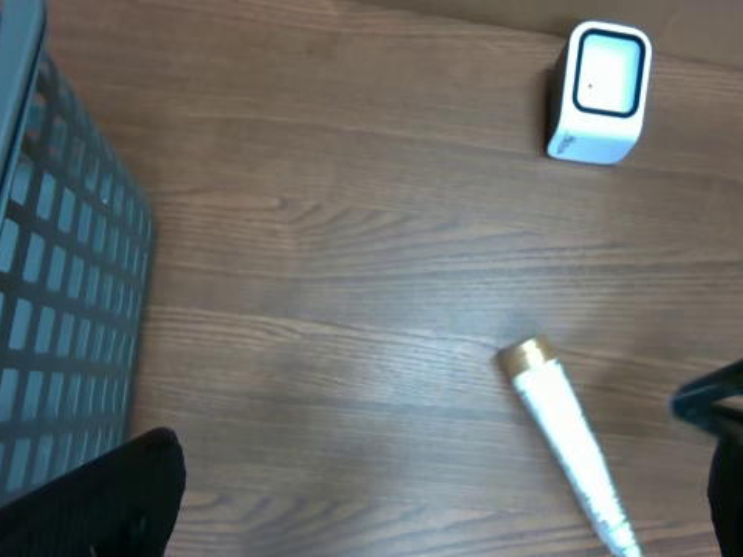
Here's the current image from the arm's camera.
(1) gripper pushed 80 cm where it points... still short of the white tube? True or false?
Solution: false
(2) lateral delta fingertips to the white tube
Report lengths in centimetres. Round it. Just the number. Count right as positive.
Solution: 8
